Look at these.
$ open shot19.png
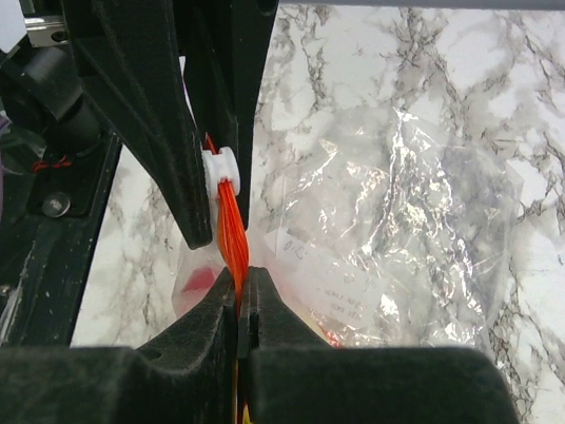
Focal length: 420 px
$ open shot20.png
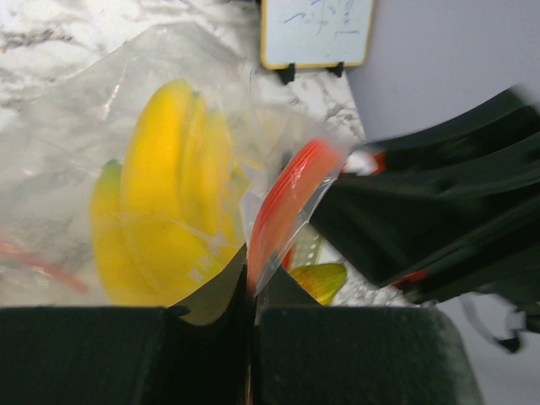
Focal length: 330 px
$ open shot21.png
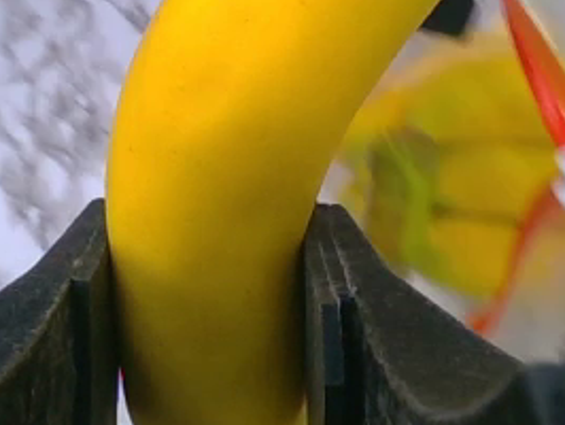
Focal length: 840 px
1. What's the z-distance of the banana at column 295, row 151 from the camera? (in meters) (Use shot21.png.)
The depth is 0.110 m.
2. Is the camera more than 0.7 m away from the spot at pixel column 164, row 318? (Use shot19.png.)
No
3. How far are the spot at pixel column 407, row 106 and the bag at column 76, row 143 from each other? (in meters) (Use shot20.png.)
The distance is about 0.615 m.
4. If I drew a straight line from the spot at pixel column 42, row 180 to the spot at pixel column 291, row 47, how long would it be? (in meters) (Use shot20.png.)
About 0.430 m.
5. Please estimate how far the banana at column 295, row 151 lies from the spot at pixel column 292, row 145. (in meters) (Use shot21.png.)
That's roughly 0.001 m.
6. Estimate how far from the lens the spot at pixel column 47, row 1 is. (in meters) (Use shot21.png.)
Around 0.662 m.
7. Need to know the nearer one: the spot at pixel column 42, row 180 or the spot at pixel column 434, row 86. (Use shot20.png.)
The spot at pixel column 42, row 180, by the look of it.
